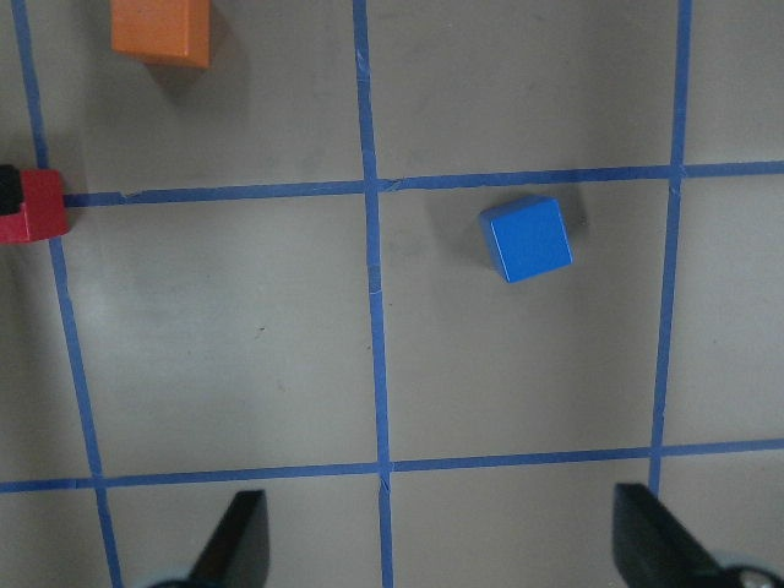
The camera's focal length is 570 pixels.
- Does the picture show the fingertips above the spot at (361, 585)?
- yes
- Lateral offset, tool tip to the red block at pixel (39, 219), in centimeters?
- 26.5 centimeters to the left
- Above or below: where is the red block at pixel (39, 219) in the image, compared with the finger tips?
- above
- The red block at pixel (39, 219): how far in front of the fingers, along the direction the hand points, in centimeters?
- roughly 25.4 centimeters
